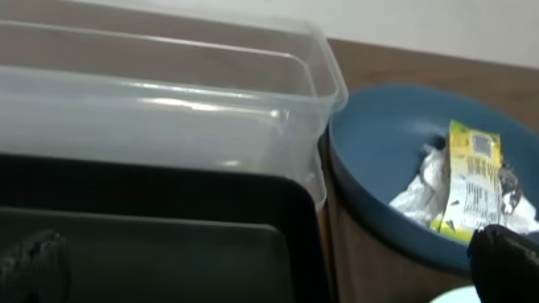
My fingers vs the black tray at column 194, row 242: how far apart, left to right? (Unit: m) Tell me briefly. Answer: Around 0.049 meters to the left.
gripper pushed 0.11 meters where it points... still short of the black tray at column 194, row 242? Reply YES or NO. Answer: YES
